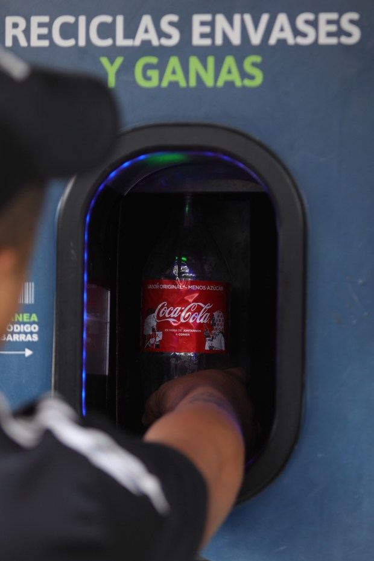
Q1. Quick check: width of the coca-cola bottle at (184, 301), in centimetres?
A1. 10.1 cm or so.

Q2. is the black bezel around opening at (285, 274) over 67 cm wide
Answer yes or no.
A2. No.

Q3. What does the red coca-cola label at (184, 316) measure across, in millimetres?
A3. The red coca-cola label at (184, 316): about 98 mm.

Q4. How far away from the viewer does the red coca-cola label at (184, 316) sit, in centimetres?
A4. I'd say 122.8 cm.

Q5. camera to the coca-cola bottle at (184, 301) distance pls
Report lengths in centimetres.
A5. 123.0 cm from the camera.

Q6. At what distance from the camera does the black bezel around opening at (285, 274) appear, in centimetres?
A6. Looks like 111.0 cm.

